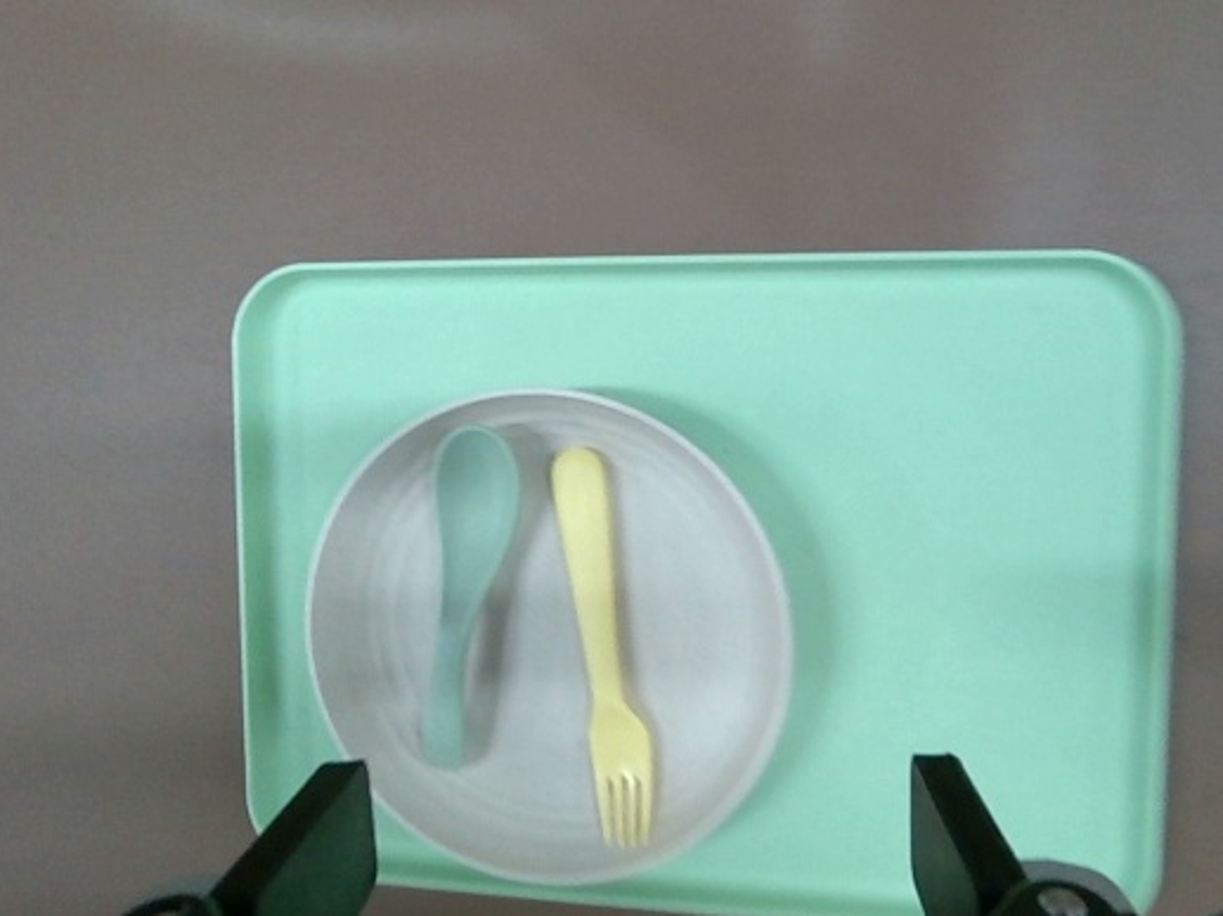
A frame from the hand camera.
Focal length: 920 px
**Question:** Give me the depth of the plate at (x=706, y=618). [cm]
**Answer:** Around 36.7 cm.

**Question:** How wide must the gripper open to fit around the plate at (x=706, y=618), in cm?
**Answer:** Maybe 19.3 cm.

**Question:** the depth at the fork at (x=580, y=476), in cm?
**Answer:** Somewhere near 36.2 cm.

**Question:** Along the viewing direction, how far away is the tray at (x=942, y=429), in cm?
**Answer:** I'd say 35.3 cm.

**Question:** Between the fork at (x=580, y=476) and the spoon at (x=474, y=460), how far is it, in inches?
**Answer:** It comes to 1.6 in.

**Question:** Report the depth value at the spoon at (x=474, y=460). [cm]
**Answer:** 35.6 cm, roughly.

